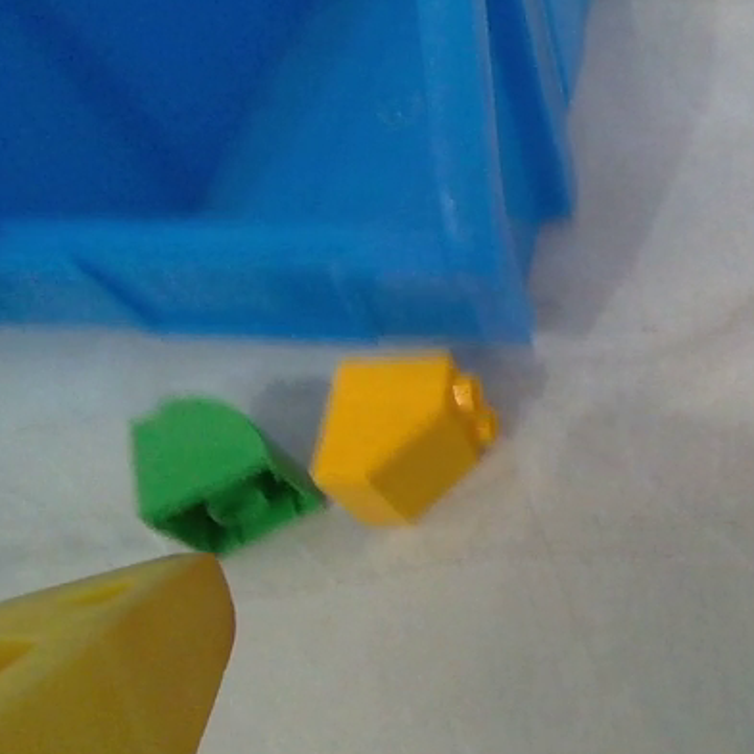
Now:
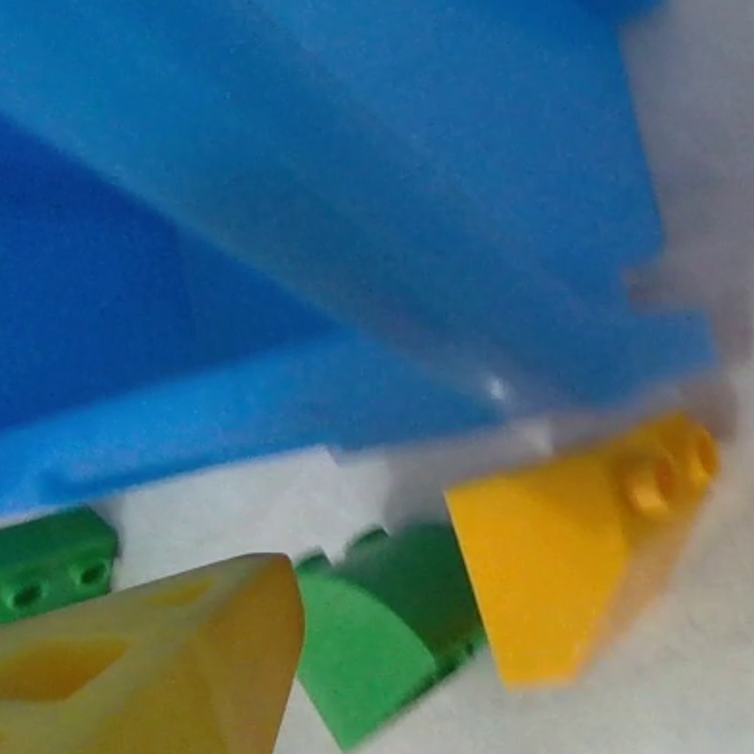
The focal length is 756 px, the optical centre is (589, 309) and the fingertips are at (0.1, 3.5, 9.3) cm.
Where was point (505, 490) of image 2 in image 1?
[390, 372]
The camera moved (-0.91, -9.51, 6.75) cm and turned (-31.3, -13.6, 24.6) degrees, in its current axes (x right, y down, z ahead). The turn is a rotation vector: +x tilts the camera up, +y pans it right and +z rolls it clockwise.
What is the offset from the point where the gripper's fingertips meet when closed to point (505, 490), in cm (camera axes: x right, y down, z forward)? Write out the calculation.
Match in image 1: (390, 372)
Lens distortion: small
Corrected for the turn = (390, 372) rotated by (31.3, 13.6, -24.6) degrees = (517, -5)
Parallax in y = -5 − 490 = -495 px
Pixels from centre = -5 − 309 = -314 px
Depth = (focal length × move down − pixels from centre × move ahead) ÷ parallax = (756 × (-9.51) − (-314) × 6.75) ÷ (-495) = (-7189.56 − (-2119.5)) ÷ (-495) = -5070.06 ÷ (-495) = 10.2 cm
Right of the camera = (x − centre x) × depth ÷ focal length = (505 − 589) × 10.2 ÷ 756 = -1.1 cm
Down from the camera = (y − centre y) × depth ÷ focal length = (490 − 309) × 10.2 ÷ 756 = 2.4 cm
From the fingertips = (right, down, depth) − fingertips = (-1.1, 2.4, 10.2) − (0.1, 3.5, 9.3) = (-1.2, -1.1, 0.9) cm
Would closing now pinch that exact spot? maybe
